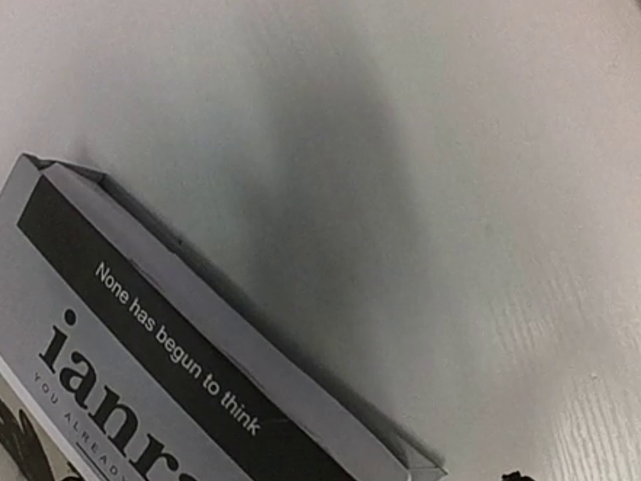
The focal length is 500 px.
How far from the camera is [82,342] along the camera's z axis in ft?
0.405

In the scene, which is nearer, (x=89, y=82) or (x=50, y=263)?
(x=50, y=263)

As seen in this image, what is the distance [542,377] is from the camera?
12.5 centimetres

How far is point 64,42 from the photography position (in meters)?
0.182

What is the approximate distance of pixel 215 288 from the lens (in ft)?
0.503

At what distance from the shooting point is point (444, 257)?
0.442 feet

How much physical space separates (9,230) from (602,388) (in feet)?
0.599

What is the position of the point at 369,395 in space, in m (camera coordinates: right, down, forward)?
(0.014, 0.045, 0.138)

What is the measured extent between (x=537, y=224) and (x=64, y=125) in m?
0.175

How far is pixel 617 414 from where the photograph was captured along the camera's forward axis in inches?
4.62

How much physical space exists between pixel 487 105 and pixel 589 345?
2.88 inches

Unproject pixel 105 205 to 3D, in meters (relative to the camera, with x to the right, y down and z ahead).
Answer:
(-0.062, -0.010, 0.133)

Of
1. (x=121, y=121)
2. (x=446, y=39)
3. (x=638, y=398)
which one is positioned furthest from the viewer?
(x=121, y=121)

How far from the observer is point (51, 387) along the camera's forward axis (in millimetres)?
126

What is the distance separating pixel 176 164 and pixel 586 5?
143 mm

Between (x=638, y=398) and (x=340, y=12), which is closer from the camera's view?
(x=638, y=398)

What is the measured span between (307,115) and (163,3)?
0.257 ft

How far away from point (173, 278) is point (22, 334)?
2.20 inches

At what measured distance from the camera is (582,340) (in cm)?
12.2

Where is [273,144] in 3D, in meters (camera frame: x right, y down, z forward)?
(-0.014, -0.030, 0.151)

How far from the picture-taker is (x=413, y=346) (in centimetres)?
13.6

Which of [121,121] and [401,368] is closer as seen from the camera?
[401,368]

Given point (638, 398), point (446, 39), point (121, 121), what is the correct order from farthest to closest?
1. point (121, 121)
2. point (446, 39)
3. point (638, 398)
